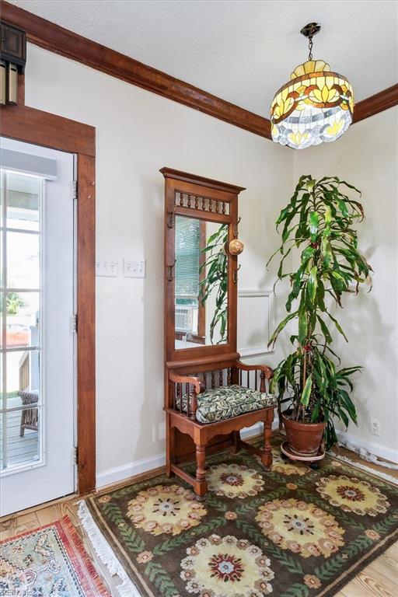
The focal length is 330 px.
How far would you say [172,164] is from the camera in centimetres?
248

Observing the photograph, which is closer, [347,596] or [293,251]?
[347,596]

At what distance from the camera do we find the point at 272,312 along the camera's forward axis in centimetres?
315

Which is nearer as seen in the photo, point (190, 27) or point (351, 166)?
point (190, 27)

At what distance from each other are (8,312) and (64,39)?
1636 millimetres

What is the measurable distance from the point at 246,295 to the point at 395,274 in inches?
45.9

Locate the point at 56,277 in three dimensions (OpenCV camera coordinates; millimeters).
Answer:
(-862, -125, 2008)

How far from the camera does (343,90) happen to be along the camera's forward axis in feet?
5.72

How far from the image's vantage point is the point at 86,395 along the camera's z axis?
2.09m

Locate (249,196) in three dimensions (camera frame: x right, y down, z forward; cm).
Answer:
(45, -91, 296)

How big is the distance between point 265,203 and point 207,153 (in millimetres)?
742

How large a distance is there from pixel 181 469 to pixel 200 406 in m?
0.52

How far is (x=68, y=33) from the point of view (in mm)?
1949

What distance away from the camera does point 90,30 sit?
1.95m

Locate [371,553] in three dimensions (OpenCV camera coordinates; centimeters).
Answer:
(85, 125, 163)

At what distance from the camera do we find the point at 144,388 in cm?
236

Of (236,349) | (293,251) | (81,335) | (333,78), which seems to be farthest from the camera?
(293,251)

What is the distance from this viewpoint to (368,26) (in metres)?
1.90

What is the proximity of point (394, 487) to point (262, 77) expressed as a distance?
296cm

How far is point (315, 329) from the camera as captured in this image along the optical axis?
3.13 meters

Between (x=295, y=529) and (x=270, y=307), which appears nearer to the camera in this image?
(x=295, y=529)

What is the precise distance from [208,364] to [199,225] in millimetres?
1049

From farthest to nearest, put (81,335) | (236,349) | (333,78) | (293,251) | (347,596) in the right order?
(293,251)
(236,349)
(81,335)
(333,78)
(347,596)
